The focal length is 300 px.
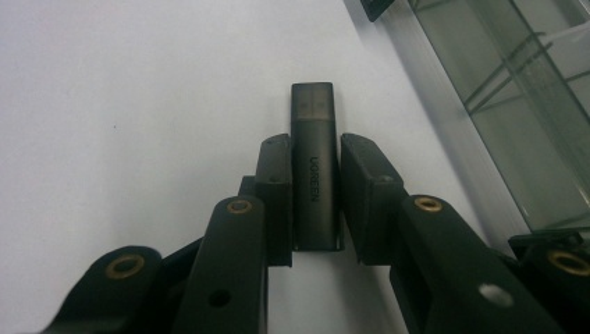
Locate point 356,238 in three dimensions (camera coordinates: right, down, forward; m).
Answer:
(0.017, 0.020, 0.083)

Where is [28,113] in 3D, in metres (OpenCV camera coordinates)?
(-0.115, -0.023, 0.129)

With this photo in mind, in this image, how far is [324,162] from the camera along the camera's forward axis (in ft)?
0.309

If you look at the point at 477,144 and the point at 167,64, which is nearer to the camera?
the point at 477,144

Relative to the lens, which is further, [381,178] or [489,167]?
[489,167]

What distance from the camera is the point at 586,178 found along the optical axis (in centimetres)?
6.9

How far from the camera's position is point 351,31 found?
0.413 ft

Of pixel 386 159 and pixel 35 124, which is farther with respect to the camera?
pixel 35 124

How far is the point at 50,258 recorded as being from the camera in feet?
0.370

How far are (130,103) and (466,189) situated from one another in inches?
5.34

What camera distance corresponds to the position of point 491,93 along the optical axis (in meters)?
0.093

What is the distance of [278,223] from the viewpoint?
0.079m

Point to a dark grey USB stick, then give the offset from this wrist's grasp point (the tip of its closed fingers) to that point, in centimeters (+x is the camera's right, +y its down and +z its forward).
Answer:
(315, 118), offset (-0.2, -2.2, -1.4)

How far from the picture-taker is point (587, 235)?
7.4 cm

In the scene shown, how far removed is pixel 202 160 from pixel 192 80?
3.6cm

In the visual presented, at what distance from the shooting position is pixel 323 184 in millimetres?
92

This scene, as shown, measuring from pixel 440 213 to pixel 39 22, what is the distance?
18.6 cm

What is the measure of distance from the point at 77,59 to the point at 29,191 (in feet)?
0.198
